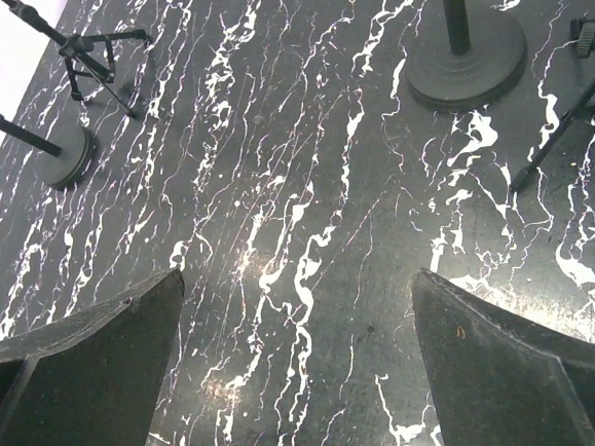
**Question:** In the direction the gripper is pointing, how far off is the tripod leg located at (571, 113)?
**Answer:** 15.7 centimetres

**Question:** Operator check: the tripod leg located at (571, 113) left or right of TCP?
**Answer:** right

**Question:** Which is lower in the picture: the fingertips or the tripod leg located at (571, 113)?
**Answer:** the fingertips

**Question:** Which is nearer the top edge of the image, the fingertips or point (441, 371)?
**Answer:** the fingertips

